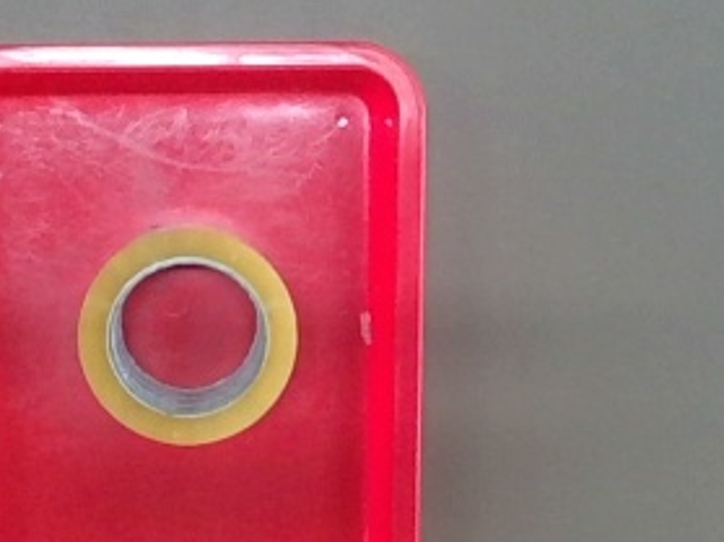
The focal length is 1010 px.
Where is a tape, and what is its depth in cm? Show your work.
Location: (169, 413)
Edges: (79, 335), (297, 335)
Apparent span = 297 - 79 = 218 px
Actual span ≈ 10.9 cm
Distance = focal length · actual span / apparent span = 1010 · 10.9 / 218 = 50.5 cm
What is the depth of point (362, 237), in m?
0.55
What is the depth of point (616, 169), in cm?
55.1
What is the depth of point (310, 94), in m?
0.54
